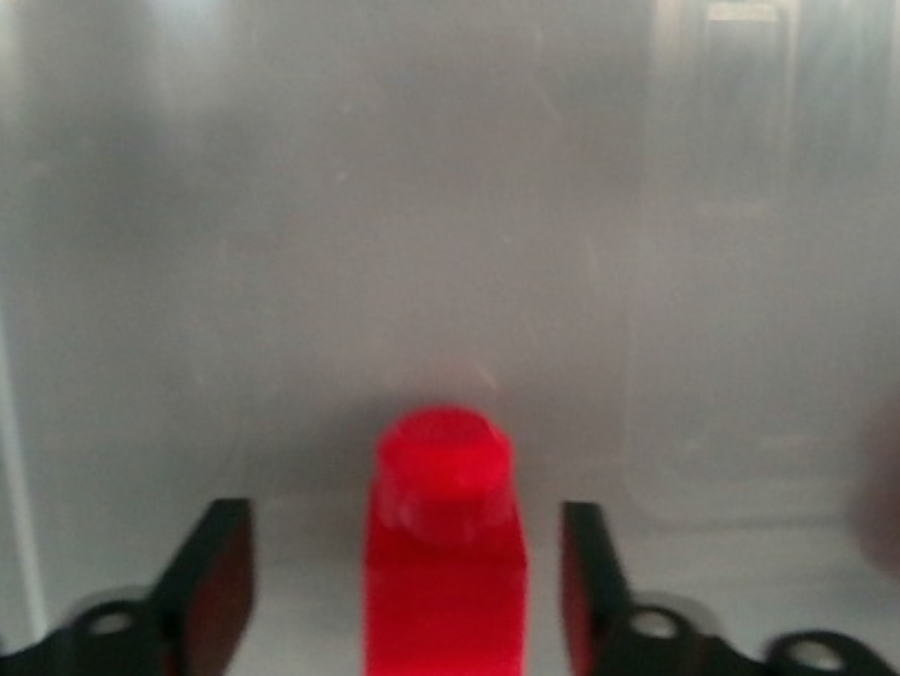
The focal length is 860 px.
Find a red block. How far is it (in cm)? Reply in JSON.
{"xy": [443, 570], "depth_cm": 15.6}
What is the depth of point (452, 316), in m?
0.182
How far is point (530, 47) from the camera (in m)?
0.170
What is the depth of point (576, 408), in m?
0.188
